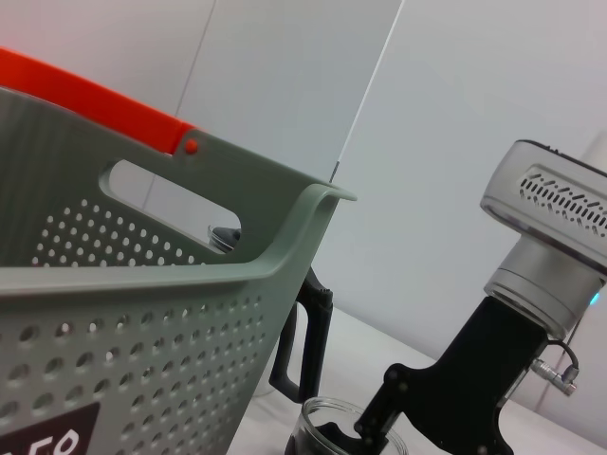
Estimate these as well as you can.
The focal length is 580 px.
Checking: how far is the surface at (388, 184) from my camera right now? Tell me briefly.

Somewhere near 85.9 centimetres.

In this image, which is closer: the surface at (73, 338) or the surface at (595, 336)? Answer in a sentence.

The surface at (73, 338) is in front.

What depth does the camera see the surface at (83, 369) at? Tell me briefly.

Looks like 16.2 centimetres.

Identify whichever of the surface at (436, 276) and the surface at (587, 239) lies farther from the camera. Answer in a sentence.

The surface at (436, 276) is farther.

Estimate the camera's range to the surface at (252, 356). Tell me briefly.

26.9 centimetres or so.

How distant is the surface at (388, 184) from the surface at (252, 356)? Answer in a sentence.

It comes to 62.4 centimetres.

